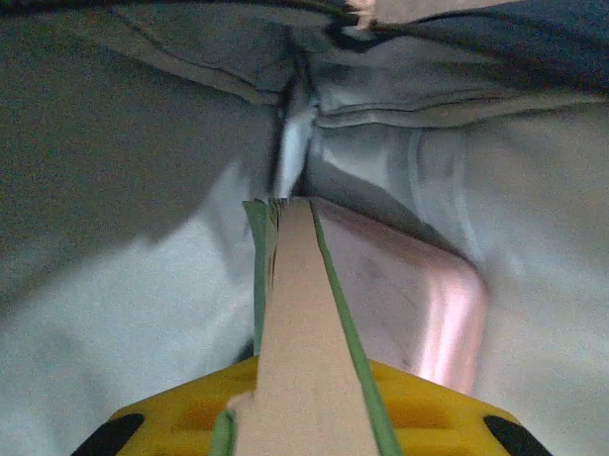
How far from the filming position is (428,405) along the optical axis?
70 millimetres

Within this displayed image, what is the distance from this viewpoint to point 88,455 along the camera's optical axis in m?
0.054

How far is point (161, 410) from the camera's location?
6.6 cm

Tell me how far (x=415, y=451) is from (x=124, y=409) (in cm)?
4.9

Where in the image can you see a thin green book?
(300,281)

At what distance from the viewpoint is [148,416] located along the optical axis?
0.210 feet

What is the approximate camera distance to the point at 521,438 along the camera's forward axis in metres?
0.057

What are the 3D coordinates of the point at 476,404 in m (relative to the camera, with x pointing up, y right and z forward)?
(-0.031, 0.030, 0.067)

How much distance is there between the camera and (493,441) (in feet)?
0.184

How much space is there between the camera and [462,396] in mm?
70

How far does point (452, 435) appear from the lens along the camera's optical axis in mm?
58

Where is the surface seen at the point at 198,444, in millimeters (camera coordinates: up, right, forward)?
(-33, -16, 59)

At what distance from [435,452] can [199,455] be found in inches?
1.42
